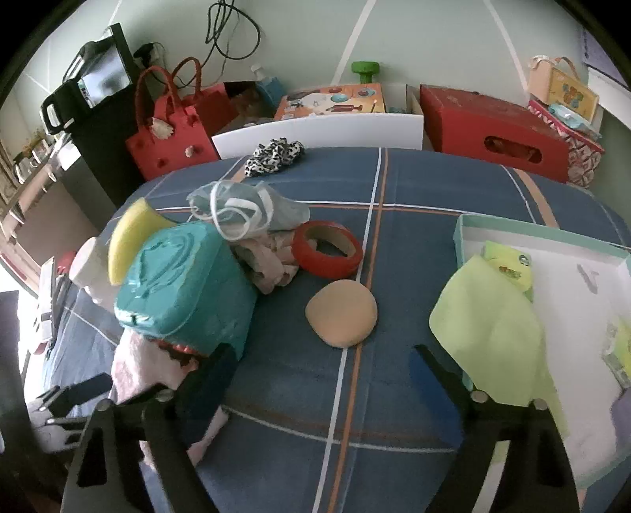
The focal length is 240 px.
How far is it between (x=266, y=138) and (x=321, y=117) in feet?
0.372

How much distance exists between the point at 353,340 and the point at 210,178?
354 millimetres

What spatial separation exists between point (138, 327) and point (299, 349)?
11.3cm

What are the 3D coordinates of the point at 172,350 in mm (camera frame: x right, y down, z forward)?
(-107, 52, 149)

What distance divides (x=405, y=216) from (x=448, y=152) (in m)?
0.266

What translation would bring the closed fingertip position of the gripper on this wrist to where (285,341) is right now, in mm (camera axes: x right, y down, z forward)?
(-27, 10, 47)

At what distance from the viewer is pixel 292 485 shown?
0.377 feet

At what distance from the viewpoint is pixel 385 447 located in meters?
0.122

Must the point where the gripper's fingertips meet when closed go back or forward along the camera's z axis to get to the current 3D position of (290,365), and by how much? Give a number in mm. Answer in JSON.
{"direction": "forward", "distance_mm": 36}

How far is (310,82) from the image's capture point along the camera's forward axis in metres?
0.521

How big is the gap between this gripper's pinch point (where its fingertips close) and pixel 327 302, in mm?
47

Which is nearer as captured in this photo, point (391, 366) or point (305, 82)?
point (391, 366)

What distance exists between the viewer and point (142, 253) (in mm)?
138

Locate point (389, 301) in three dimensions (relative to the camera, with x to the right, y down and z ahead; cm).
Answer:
(5.4, 1.7, 17.9)

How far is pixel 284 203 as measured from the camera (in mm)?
190

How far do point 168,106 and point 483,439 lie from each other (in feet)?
2.221

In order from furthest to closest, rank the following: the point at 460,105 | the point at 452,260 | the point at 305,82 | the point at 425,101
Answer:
the point at 305,82
the point at 425,101
the point at 460,105
the point at 452,260

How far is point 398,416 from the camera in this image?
132mm

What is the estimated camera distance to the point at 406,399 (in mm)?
137

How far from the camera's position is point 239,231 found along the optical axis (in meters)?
0.146

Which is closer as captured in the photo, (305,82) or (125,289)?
(125,289)

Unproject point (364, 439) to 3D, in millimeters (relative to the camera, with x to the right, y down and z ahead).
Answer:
(29, 102, 128)

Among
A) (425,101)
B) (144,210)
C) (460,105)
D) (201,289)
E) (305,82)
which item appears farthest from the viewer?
(305,82)

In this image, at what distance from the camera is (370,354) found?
0.159 m

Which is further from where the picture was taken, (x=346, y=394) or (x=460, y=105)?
(x=460, y=105)

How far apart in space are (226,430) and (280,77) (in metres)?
0.782

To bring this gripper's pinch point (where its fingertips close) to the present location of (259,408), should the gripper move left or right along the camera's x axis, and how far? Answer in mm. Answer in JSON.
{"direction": "left", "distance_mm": 43}
